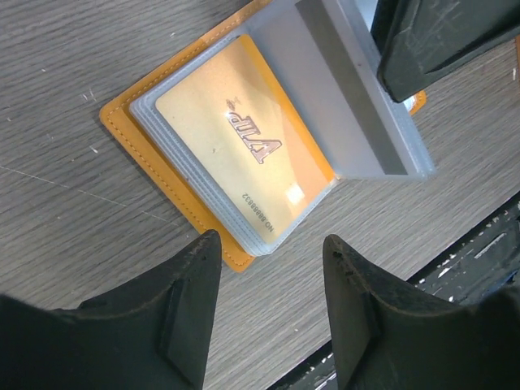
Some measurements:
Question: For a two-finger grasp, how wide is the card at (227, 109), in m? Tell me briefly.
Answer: Approximately 0.053 m.

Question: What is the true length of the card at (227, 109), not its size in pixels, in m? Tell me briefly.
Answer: 0.085 m end to end.

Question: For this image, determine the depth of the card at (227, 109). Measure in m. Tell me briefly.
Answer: Around 0.155 m.

